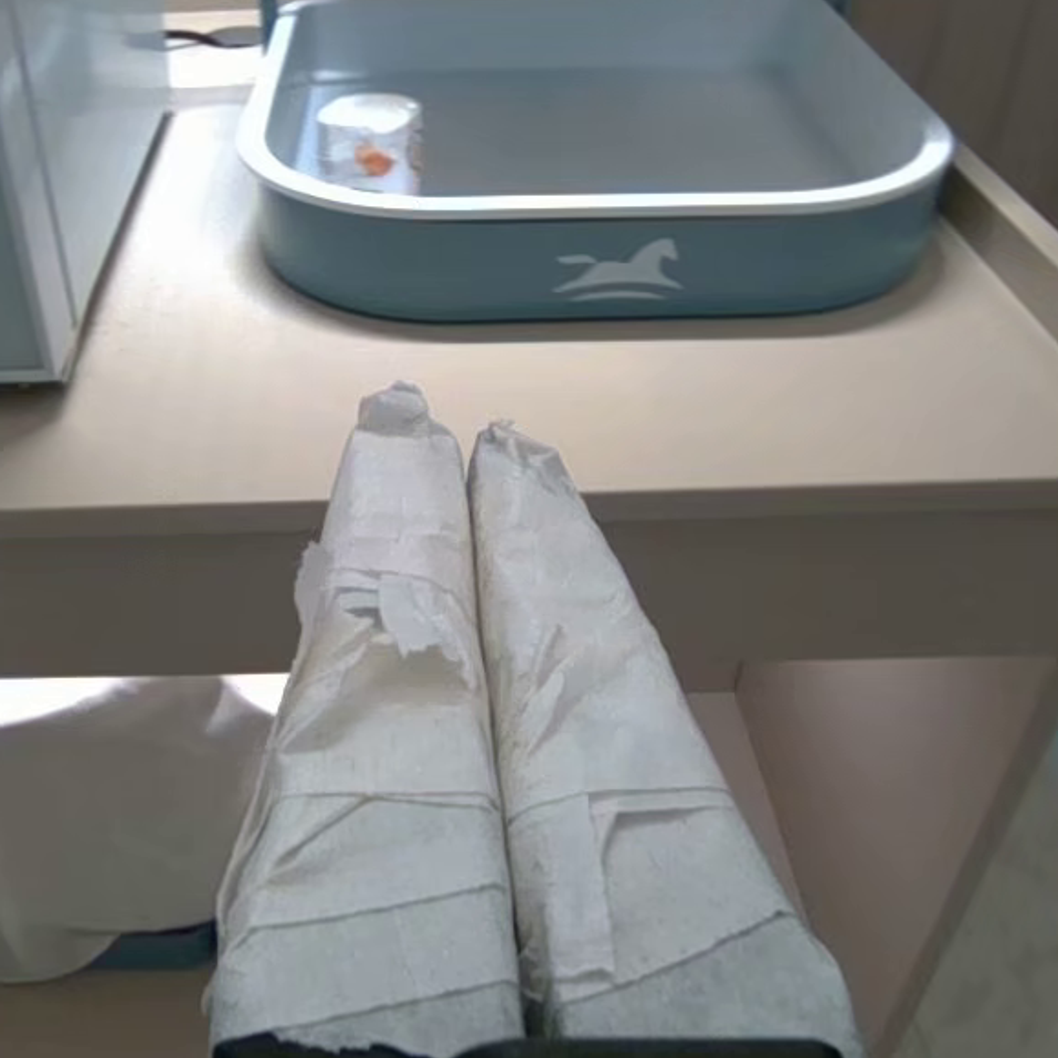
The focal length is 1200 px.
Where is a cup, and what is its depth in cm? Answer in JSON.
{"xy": [371, 139], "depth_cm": 57.5}
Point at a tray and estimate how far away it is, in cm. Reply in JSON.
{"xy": [611, 260], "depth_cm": 53.4}
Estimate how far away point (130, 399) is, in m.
0.51
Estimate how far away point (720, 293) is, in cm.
54.2
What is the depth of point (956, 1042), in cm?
117.5
